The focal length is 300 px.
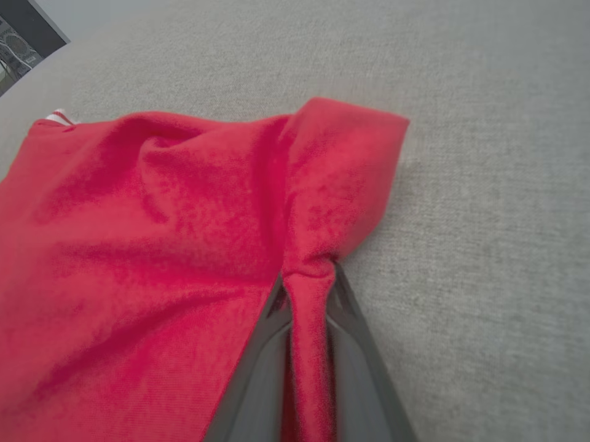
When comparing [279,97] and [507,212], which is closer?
[507,212]

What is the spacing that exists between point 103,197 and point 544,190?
0.149 meters

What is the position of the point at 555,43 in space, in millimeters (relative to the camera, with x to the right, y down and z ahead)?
(96, -66, 109)

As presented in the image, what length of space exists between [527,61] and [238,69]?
0.479 ft

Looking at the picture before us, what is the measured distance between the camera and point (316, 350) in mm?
71

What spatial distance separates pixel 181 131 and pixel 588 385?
0.142m

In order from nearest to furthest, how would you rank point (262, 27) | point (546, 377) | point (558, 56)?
point (546, 377), point (558, 56), point (262, 27)

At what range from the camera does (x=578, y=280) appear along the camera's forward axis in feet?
0.227

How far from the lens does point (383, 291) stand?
3.40 inches

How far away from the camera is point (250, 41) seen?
0.204 meters

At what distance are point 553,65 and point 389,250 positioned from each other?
89mm

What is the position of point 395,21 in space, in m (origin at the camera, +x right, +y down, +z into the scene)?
(0.051, -0.100, 0.157)

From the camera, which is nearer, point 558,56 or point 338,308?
point 338,308

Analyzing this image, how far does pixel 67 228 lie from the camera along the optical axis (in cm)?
11.8

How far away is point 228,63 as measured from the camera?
0.650 feet

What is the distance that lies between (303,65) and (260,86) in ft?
0.082

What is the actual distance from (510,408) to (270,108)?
14.7 centimetres

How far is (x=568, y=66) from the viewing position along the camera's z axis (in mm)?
101

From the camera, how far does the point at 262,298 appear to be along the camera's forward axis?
0.309 feet

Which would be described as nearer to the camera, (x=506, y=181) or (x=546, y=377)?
(x=546, y=377)

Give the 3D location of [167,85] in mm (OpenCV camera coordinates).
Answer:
(-84, -90, 211)

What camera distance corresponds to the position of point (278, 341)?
70 millimetres

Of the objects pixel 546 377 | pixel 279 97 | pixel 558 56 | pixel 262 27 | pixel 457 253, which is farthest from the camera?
pixel 262 27
